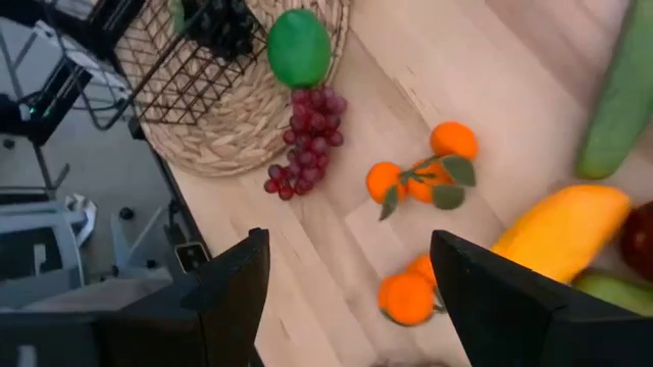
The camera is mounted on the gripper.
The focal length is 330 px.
Identify whether the yellow squash @ (561, 234) is left or right of the gripper in the image.
Answer:
Right.
Question for the scene: gripper goes 290 mm ahead in its facing direction — is the yellow squash @ (561, 234) still beyond it?
Answer:
No.
